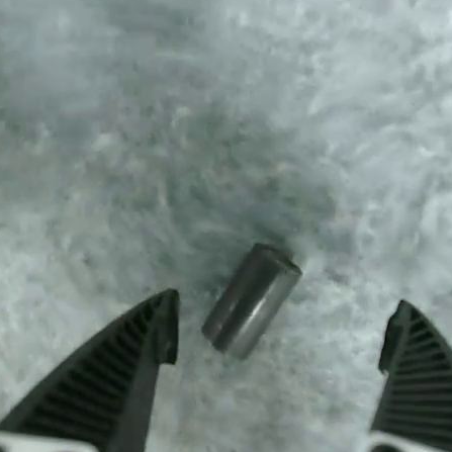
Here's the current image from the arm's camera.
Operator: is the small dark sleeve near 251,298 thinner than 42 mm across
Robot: Yes
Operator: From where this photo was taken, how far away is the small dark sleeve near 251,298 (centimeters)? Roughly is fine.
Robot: 14 cm
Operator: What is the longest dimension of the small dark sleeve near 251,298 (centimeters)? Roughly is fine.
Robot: 4 cm
